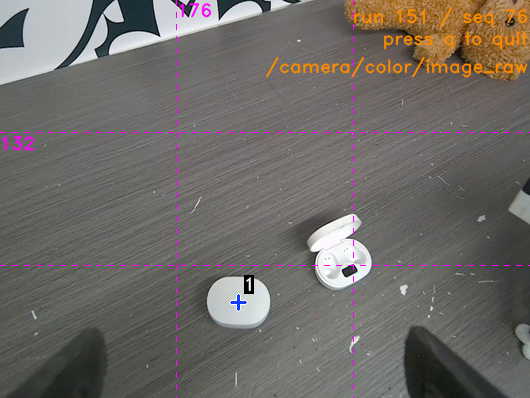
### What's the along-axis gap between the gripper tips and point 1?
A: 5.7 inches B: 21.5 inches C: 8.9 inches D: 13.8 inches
A

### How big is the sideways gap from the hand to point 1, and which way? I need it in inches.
left 0.4 inches

